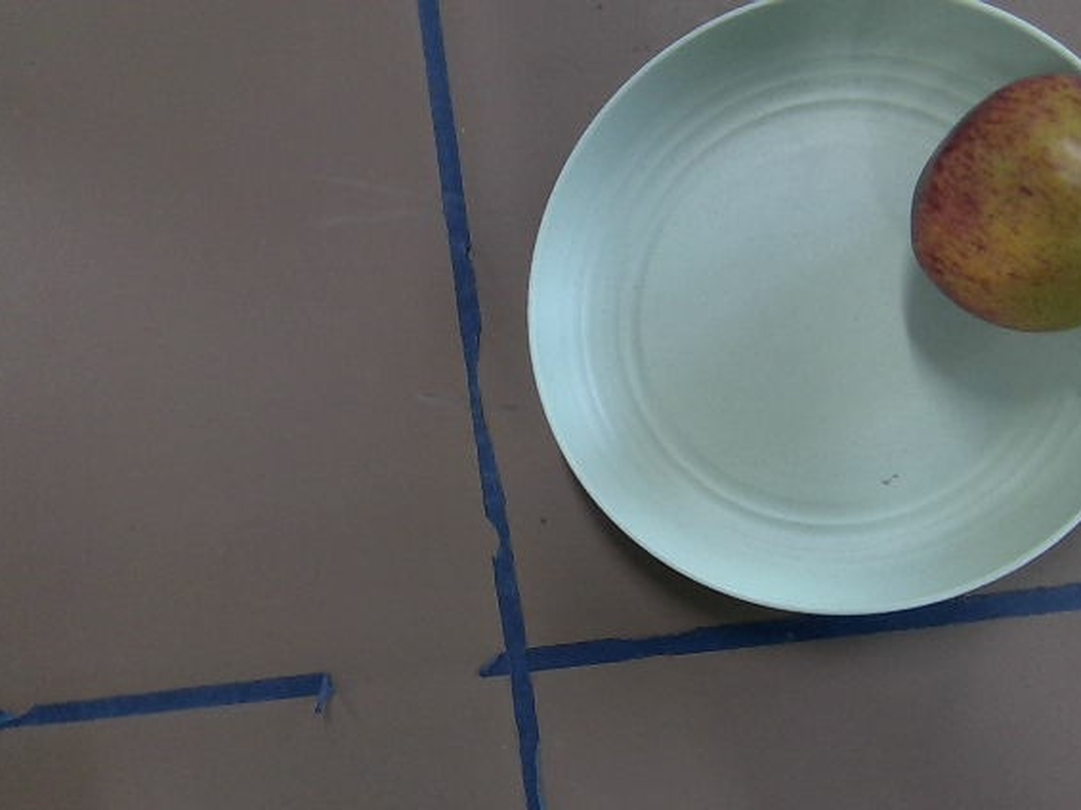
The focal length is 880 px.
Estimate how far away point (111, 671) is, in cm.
42.9
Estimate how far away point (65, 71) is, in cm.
44.2
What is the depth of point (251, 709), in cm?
41.0
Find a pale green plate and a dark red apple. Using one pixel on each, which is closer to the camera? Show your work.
Pale green plate: pixel (793, 384), depth ≈ 34.6 cm
Dark red apple: pixel (1051, 201), depth ≈ 26.3 cm
Compare the depths: 26.3 < 34.6
Answer: dark red apple
